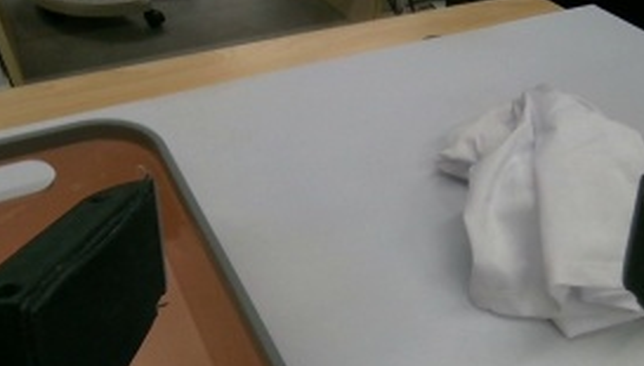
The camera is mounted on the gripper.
From the viewpoint of this photo, point x=447, y=79 is fifty-one centimetres away.
Checking point x=31, y=90 against point x=215, y=265, the farther from the camera turns out to be point x=31, y=90.
The distance separating point x=395, y=364 and the pink basket at x=192, y=204 is roughly fourteen centimetres.
The front-to-back separation from the pink basket at x=192, y=204 back to point x=395, y=364 is five centimetres.
Seen from the camera, point x=338, y=265 lies at a depth of thirty-three centimetres.
Of point x=20, y=31 and point x=208, y=341, the camera is closer to point x=208, y=341.
Point x=338, y=265 lies at a distance from point x=31, y=90 of about thirty-five centimetres.
The straight-line distance between point x=20, y=31 and point x=215, y=265 is one hundred eighty-six centimetres.
